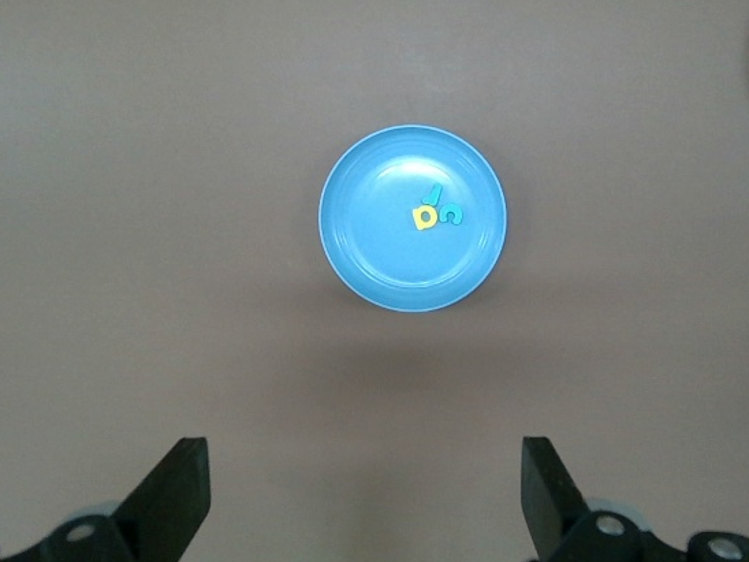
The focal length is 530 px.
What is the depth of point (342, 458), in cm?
61.9
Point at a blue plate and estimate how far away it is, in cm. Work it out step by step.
Location: (413, 201)
Endpoints: (346, 152), (478, 284)
Size in the image = √((478 − 346)² + (284 − 152)²) = 187 px
Actual size ≈ 19.7 cm
Depth = focal length × actual size ÷ size in the image = 530 × 19.7 ÷ 187 = 55.8 cm
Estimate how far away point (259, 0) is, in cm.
55.3
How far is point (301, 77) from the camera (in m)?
0.562
